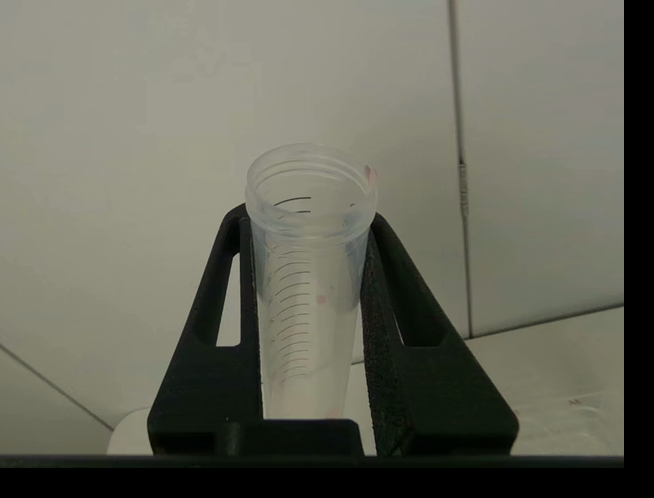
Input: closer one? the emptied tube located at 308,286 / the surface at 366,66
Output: The emptied tube located at 308,286 is closer.
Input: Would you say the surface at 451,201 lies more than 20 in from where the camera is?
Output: nope
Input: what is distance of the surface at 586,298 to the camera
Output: Estimated at 16.3 in.
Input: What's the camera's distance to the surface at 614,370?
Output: The depth is 14.9 in.
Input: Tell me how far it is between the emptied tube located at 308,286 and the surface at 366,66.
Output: Best guess: 6.4 in.
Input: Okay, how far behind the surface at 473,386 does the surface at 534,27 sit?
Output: The surface at 534,27 is 6.3 in farther back.
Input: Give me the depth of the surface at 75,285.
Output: Looks like 12.6 in.
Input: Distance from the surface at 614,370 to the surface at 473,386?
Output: Best guess: 15.5 in.
